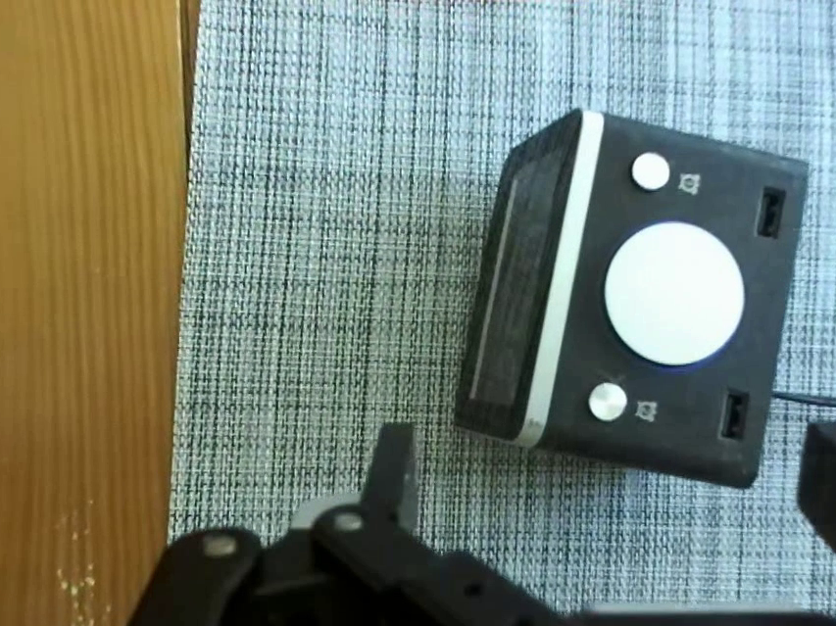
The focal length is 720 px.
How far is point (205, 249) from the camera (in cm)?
25.6
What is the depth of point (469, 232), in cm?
26.7
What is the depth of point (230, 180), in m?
0.258
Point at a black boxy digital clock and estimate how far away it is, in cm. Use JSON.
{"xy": [628, 293], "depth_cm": 20.0}
